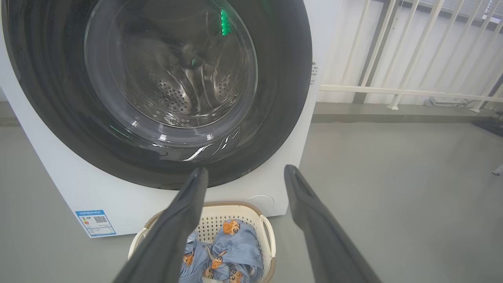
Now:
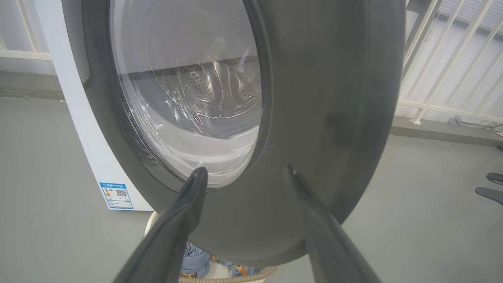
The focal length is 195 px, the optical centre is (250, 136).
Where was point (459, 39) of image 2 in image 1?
[424, 24]
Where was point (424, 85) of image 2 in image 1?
[397, 72]
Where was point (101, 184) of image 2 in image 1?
[77, 213]
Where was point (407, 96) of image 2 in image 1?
[382, 83]
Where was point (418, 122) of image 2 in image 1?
[395, 107]
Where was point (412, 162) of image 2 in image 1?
[395, 147]
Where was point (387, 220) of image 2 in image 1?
[377, 207]
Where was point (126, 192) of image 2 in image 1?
[105, 218]
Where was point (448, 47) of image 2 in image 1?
[415, 33]
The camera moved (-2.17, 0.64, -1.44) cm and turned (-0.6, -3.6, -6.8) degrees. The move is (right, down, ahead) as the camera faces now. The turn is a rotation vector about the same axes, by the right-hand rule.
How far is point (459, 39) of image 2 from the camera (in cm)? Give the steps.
In image 1: (424, 24)
Lens distortion: too large to triangulate
Estimated depth ~ 104.8 cm
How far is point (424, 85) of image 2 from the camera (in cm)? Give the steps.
In image 1: (397, 72)
Lens distortion: too large to triangulate
Estimated depth ~ 121.1 cm
